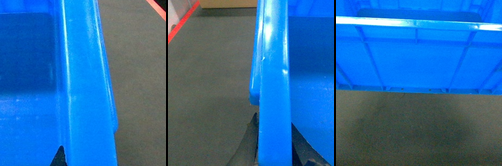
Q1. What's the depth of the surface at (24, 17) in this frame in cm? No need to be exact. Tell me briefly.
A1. Relative to the camera, the surface at (24, 17) sits at a depth of 29 centimeters.

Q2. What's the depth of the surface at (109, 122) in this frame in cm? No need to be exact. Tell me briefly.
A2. Relative to the camera, the surface at (109, 122) sits at a depth of 7 centimeters.

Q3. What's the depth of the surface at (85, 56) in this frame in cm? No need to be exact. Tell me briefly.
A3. Relative to the camera, the surface at (85, 56) sits at a depth of 8 centimeters.

